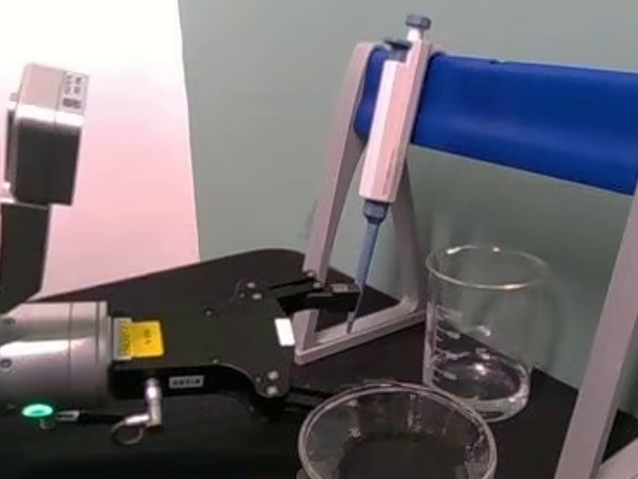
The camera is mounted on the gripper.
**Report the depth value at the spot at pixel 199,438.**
About 49.7 cm

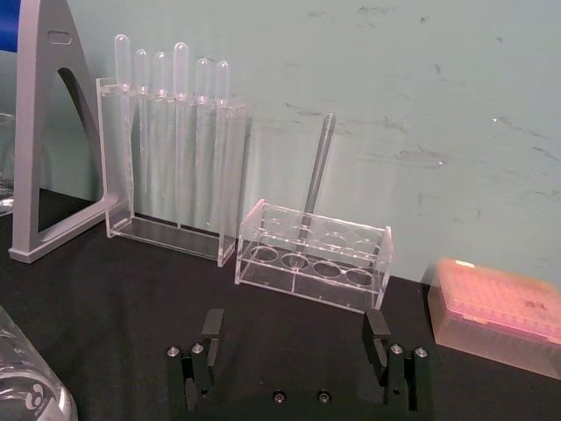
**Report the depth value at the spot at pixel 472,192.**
About 37.0 cm

